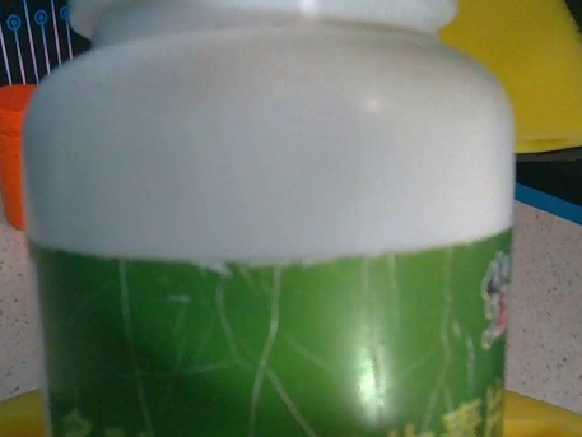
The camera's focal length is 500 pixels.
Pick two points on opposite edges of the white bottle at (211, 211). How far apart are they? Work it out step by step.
Real span ≈ 5.1 cm
Edges: (27, 211), (511, 211)
Apparent span = 511 - 27 = 484 px
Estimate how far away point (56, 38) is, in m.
0.625
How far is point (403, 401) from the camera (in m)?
0.046
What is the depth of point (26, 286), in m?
0.362
